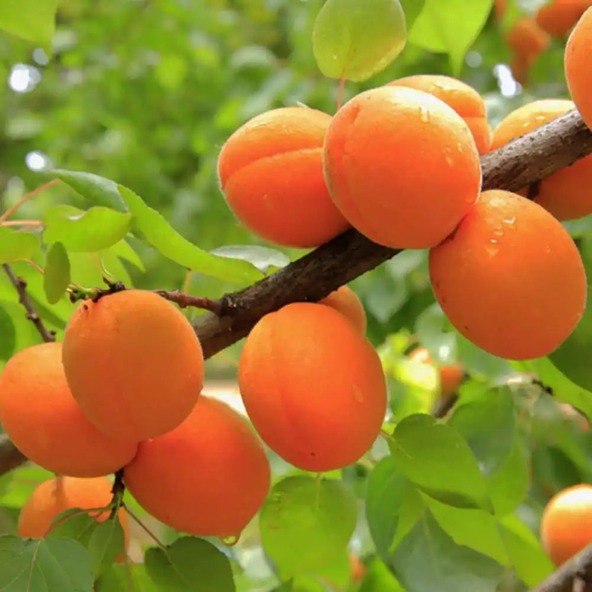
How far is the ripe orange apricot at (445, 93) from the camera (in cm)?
71.2
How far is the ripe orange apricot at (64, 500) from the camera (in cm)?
74.6
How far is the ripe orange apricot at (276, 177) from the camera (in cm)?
69.3
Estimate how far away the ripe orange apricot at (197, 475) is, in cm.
70.2
